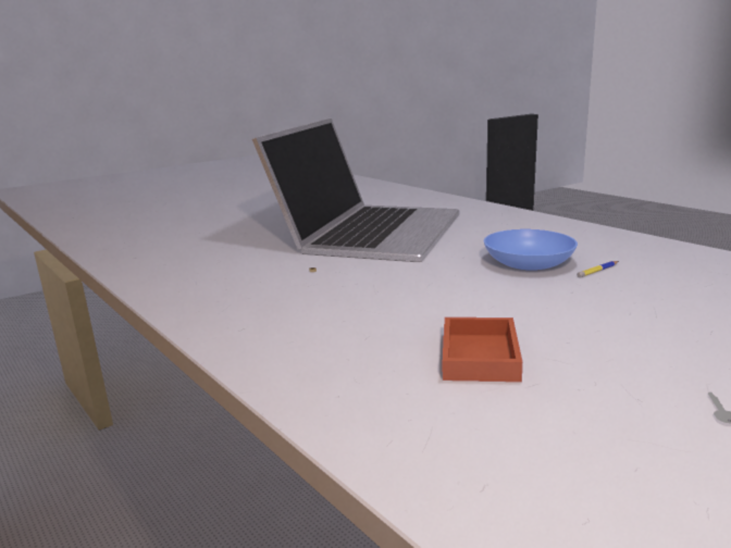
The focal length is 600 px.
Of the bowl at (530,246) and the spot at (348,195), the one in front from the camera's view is the bowl at (530,246).
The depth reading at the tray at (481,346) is 64 cm.
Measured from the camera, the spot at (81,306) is 208 cm away.
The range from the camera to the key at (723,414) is 50 cm.
